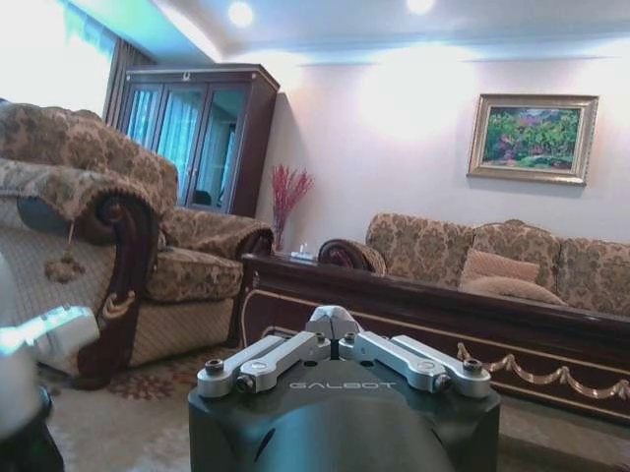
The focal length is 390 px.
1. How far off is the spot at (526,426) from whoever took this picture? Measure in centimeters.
Roughly 154.7 cm
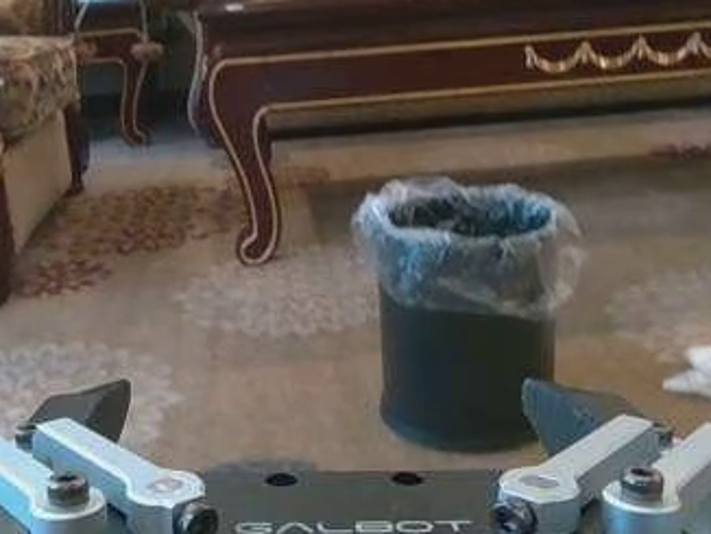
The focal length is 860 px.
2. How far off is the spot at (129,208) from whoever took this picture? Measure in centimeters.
Roughly 216.9 cm
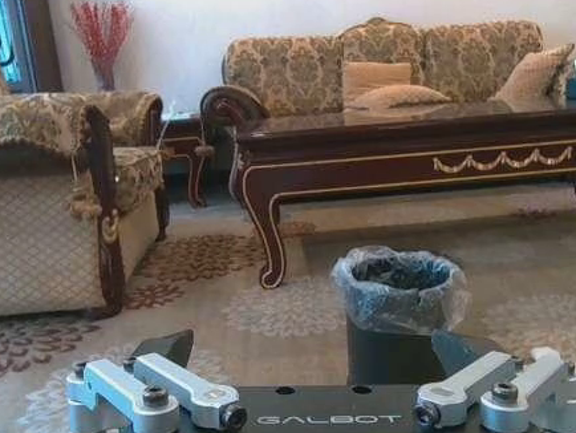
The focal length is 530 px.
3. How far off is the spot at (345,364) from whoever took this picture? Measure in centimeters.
Roughly 123.0 cm
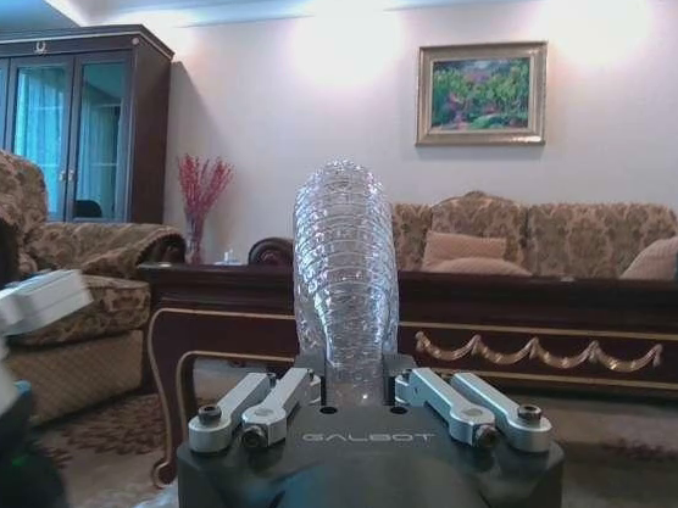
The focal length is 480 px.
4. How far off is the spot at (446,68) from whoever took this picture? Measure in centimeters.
Roughly 312.4 cm
